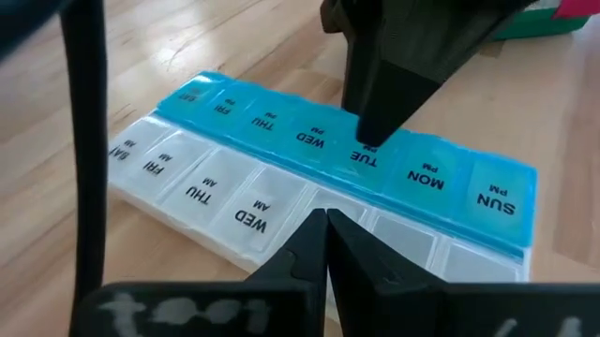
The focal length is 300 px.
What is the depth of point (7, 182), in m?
0.170
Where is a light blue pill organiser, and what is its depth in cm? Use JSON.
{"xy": [269, 160], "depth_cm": 15.0}
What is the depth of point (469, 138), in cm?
16.7
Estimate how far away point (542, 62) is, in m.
0.203
